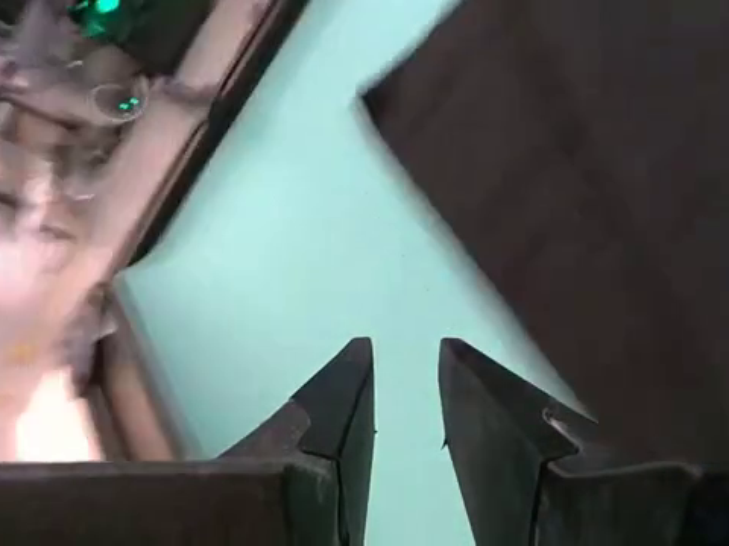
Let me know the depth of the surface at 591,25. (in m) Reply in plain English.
The surface at 591,25 sits 0.198 m from the camera.
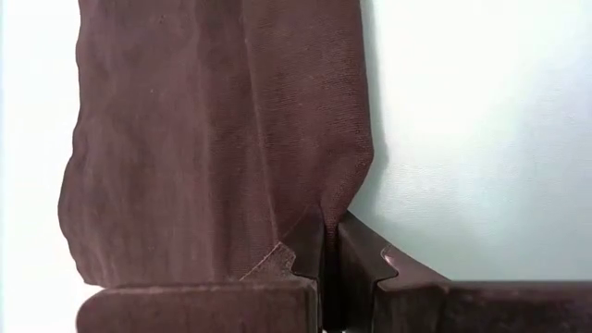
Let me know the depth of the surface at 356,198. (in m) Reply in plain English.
The surface at 356,198 sits 0.106 m from the camera.
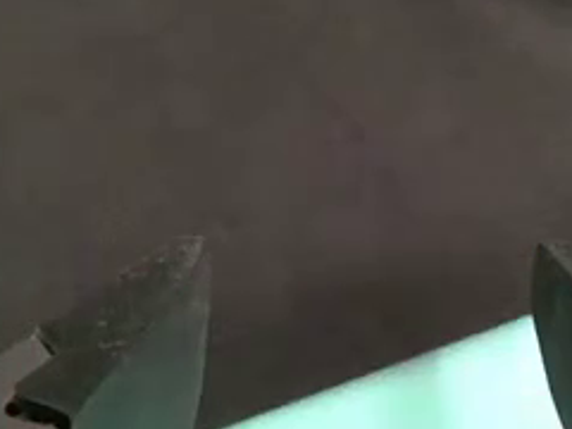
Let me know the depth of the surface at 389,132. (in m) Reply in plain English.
The surface at 389,132 sits 0.158 m from the camera.
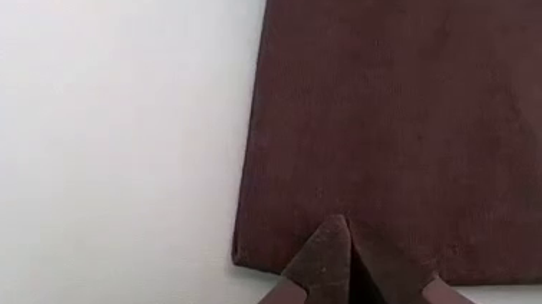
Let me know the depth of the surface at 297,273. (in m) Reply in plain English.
The surface at 297,273 sits 0.075 m from the camera.
